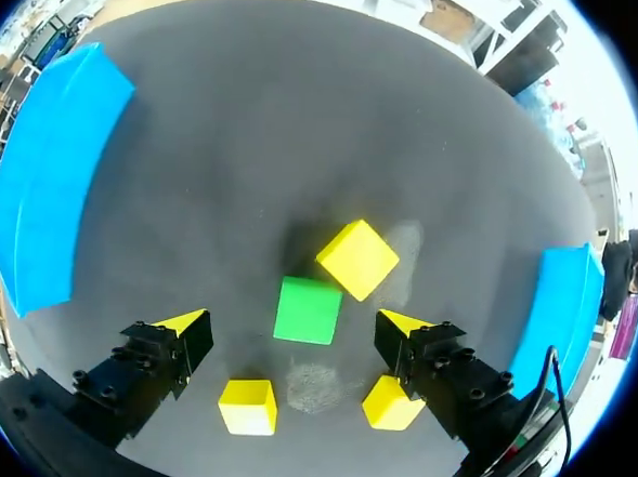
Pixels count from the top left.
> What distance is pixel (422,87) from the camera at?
approx. 146 millimetres
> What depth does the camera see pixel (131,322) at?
approx. 120 millimetres
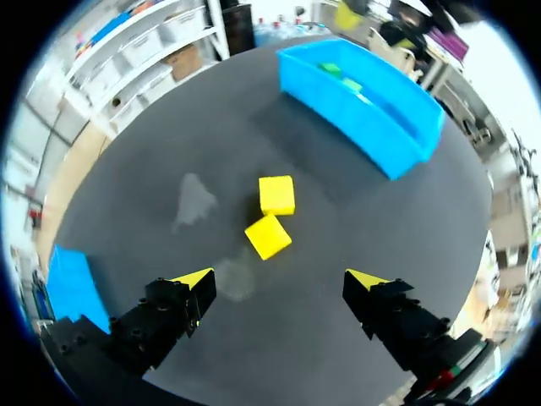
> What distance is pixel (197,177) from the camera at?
approx. 201 millimetres
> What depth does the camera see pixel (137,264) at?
approx. 168 millimetres
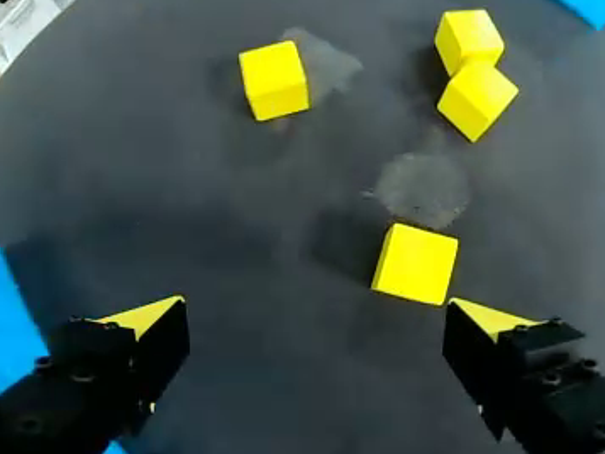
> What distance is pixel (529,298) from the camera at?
approx. 166 millimetres
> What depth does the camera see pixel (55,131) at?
approx. 213 millimetres
